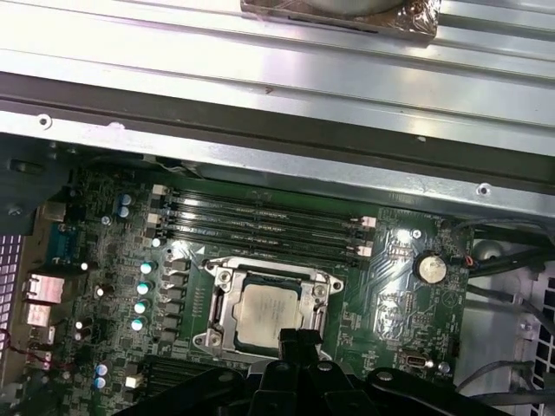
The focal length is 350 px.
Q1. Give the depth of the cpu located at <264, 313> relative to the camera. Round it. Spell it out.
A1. twenty-five centimetres

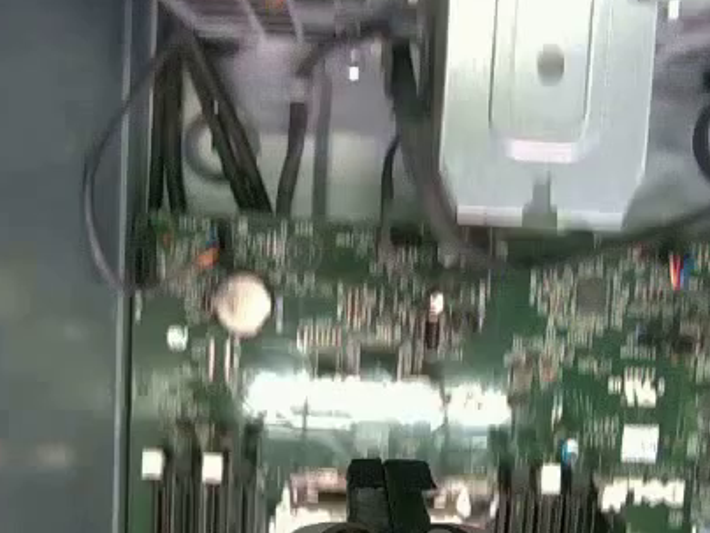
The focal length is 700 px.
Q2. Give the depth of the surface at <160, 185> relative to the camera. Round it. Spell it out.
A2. twenty-five centimetres

